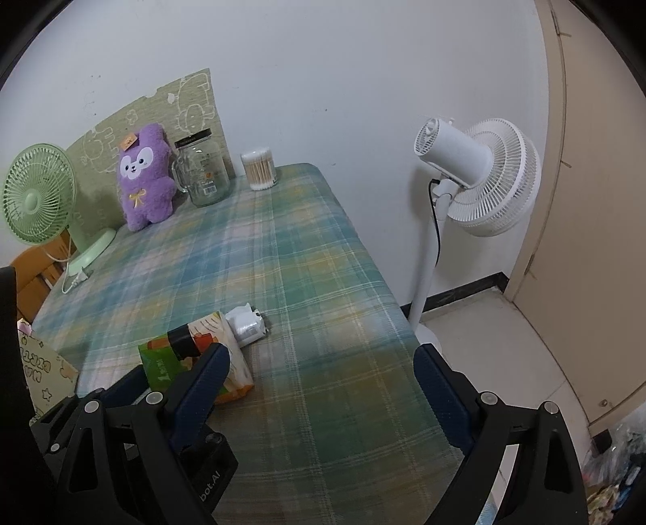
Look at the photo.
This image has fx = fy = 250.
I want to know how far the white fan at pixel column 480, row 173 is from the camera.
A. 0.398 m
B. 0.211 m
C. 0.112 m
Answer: A
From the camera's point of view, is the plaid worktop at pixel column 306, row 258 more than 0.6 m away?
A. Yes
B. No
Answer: B
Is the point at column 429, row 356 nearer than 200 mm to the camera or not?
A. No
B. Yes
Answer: B
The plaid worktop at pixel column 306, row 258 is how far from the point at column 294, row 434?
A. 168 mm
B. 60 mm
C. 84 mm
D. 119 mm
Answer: A
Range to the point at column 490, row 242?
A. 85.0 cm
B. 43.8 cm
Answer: A
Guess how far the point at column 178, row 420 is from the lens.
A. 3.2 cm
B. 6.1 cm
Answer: B
